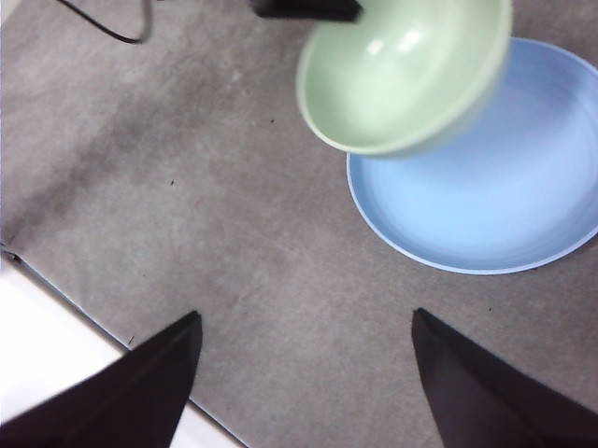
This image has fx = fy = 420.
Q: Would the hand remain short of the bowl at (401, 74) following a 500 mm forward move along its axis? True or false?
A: false
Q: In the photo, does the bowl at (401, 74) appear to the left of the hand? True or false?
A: false
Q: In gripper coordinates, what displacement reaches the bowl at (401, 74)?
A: right: 68 mm, up: 62 mm, forward: 219 mm
